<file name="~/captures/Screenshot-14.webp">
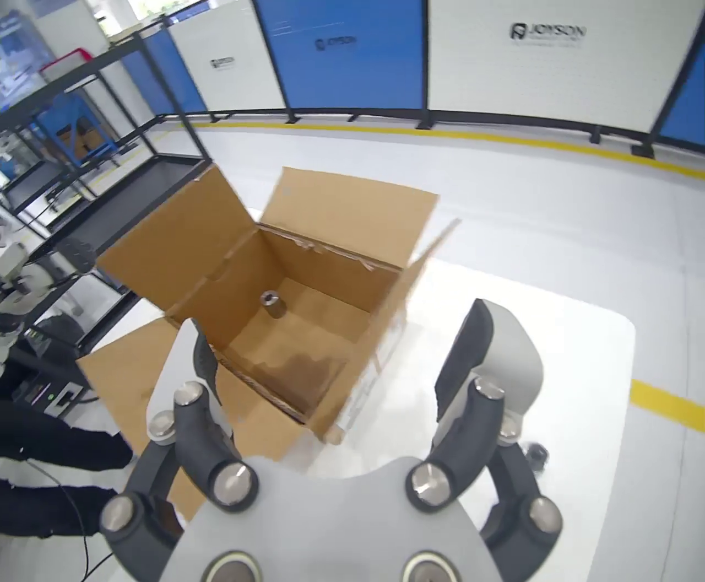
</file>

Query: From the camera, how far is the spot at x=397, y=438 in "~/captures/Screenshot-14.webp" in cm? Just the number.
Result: 40.2
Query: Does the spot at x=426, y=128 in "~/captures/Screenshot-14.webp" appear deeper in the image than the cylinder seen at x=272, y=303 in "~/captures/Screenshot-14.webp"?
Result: yep
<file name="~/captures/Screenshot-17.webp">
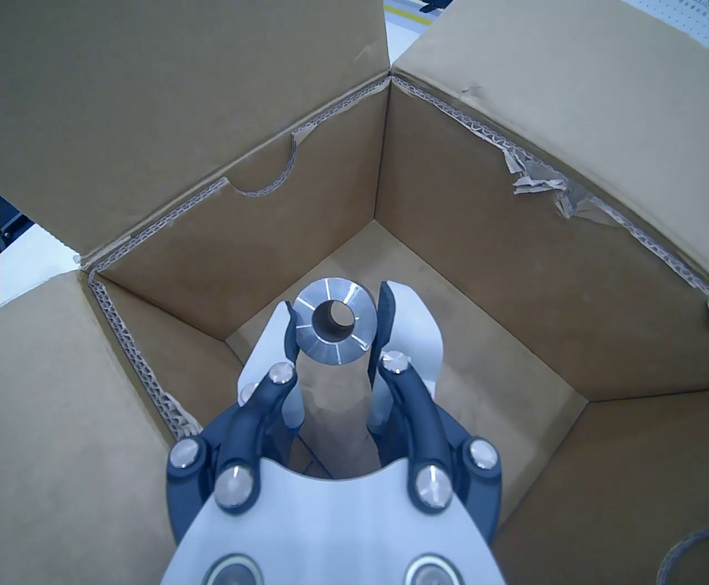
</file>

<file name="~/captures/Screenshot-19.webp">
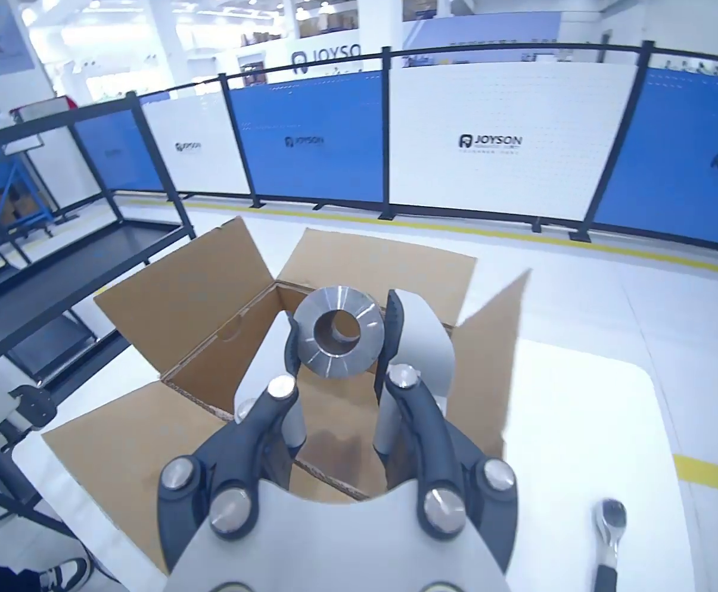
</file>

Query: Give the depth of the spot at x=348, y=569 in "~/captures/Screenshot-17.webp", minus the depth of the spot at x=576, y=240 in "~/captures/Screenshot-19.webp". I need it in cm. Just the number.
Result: -199.5
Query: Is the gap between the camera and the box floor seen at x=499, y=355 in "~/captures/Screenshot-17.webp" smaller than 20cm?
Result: nope
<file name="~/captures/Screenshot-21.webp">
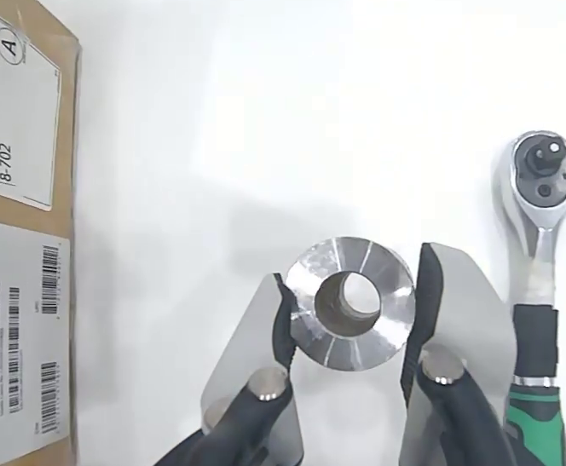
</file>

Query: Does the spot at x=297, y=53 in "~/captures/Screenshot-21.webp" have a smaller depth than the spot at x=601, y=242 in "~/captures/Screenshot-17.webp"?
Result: nope
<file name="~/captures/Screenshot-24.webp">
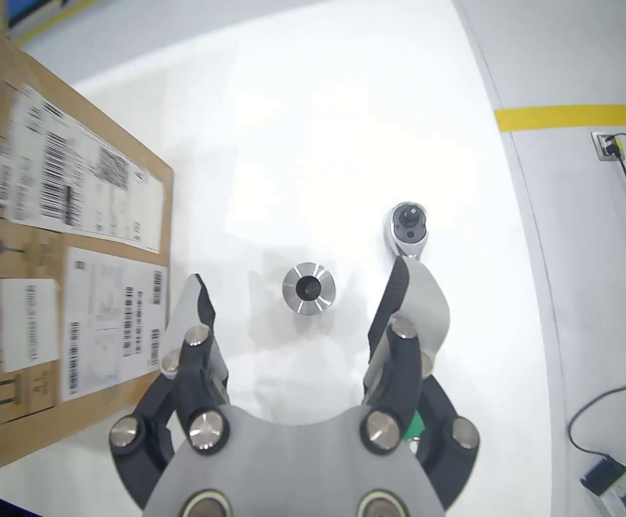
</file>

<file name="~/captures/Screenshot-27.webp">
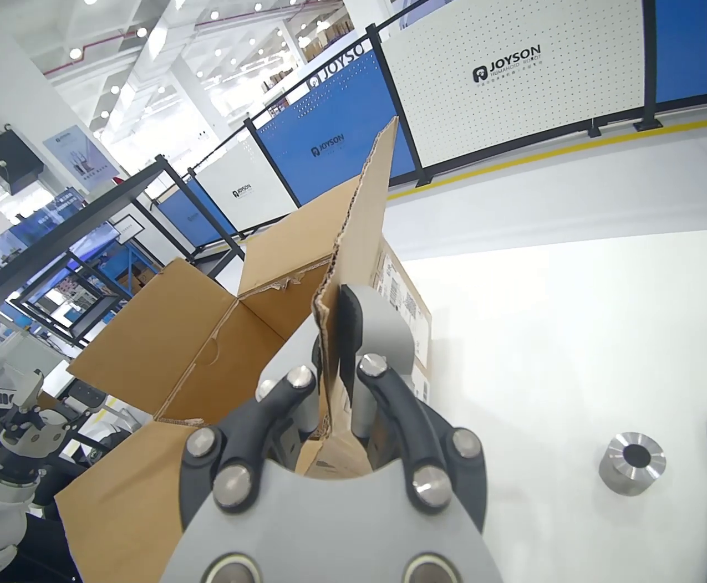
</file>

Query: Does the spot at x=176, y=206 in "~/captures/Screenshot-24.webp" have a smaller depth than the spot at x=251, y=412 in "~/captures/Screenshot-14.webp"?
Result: yep
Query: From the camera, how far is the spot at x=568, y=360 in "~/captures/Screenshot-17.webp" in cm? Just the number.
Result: 23.6
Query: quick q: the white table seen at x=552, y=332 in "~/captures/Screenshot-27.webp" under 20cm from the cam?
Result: nope
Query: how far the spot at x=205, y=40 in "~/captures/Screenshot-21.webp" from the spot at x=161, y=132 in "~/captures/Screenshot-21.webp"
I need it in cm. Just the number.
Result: 6.6
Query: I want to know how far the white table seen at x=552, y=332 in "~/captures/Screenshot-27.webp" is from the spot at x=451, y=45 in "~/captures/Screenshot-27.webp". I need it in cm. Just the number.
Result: 210.9
